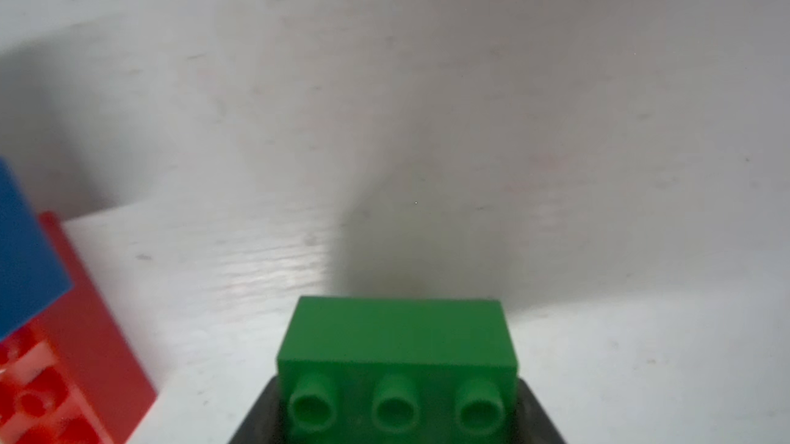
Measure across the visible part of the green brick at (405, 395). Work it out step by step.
Actual size ≈ 4.3 cm
Edges: (282, 393), (515, 398)
Size in the image = sqrt((515 - 282)^2 + (398 - 393)^2) = 233 px
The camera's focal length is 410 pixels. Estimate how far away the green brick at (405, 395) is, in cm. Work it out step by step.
Depth = focal length * actual size / size in the image = 410 * 4.3 / 233 = 7.6 cm
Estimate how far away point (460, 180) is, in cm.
10.4
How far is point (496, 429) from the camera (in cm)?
7.3
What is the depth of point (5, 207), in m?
0.09
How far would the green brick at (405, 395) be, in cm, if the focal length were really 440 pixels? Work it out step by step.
Depth = focal length * actual size / size in the image = 440 * 4.3 / 233 = 8.1 cm
